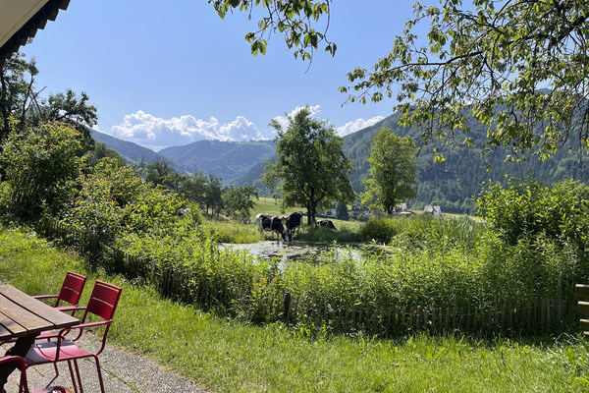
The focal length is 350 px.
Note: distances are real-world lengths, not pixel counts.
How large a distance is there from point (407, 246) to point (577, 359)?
4078mm

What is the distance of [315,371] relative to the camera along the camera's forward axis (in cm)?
364

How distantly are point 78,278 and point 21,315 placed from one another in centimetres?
94

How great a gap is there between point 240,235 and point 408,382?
14.0m

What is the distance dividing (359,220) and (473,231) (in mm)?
11291

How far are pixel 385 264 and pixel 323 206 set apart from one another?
21692 mm

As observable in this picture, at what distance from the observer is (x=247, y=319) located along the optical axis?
17.4 feet

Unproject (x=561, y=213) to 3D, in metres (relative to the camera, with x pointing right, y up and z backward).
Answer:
(5.18, -0.33, -6.82)

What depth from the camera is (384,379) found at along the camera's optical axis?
3.46m

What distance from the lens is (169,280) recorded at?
6.24 metres

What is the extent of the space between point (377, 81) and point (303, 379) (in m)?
5.60

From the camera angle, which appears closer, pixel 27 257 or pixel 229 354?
pixel 229 354

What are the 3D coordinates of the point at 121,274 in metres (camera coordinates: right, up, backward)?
(-3.45, -1.55, -7.00)

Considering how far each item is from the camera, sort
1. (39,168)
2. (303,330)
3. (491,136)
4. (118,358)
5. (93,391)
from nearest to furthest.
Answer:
(93,391), (118,358), (303,330), (491,136), (39,168)

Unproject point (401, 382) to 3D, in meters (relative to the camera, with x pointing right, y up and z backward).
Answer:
(1.03, -1.78, -3.37)

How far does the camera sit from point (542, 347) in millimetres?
4641

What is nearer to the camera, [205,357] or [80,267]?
[205,357]

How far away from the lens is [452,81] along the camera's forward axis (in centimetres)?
627

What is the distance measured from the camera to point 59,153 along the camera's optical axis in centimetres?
1109

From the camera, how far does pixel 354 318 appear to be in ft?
17.0

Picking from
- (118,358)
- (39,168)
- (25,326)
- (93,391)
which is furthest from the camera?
(39,168)

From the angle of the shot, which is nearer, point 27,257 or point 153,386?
point 153,386

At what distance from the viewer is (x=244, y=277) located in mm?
5910
